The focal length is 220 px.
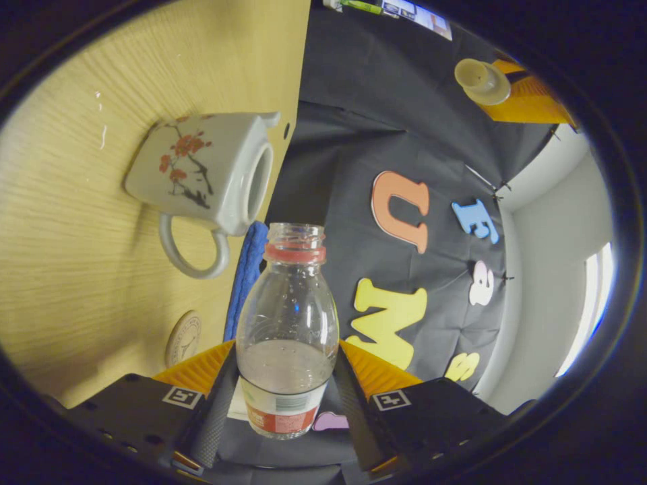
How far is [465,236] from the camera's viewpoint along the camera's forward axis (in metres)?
0.967

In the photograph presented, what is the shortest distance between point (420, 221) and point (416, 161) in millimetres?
369

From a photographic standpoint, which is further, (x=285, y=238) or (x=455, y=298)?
(x=455, y=298)

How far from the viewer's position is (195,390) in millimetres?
61

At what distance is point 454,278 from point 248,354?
1012 mm

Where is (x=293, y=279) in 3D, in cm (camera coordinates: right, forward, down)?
(-1.5, 11.0, 2.2)

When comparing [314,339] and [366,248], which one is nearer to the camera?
[314,339]

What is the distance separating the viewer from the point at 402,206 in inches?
34.14

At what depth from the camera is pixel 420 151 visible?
3.239 ft

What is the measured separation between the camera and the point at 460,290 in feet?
2.813

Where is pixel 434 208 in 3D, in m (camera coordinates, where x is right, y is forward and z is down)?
(0.540, 0.936, -0.184)

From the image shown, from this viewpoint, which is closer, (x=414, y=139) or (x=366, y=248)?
(x=366, y=248)

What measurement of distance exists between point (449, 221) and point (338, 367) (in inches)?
42.10

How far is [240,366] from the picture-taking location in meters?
0.098

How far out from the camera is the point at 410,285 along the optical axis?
77.6 centimetres

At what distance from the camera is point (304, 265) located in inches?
4.40

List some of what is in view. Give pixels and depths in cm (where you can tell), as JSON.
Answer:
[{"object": "desk", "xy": [59, 269]}, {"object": "lid", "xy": [482, 81]}, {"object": "open teapot", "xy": [204, 174]}, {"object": "bottle", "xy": [287, 337], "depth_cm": 9.7}]

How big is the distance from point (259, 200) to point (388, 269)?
70.4 cm
